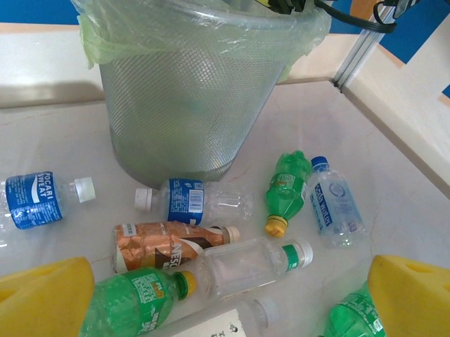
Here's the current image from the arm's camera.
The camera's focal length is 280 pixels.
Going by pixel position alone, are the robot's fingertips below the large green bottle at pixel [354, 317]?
no

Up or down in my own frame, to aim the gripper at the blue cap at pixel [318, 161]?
down

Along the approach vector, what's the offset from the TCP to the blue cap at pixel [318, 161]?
38.9 cm

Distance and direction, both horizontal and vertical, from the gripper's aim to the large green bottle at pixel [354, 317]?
right 14.9 cm / down 22.6 cm

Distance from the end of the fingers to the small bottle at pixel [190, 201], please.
27.1 cm

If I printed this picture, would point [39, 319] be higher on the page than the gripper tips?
no

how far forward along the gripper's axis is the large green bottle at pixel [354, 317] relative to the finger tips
14.6 cm

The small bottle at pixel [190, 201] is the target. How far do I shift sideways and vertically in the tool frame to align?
left 4.9 cm / down 12.3 cm

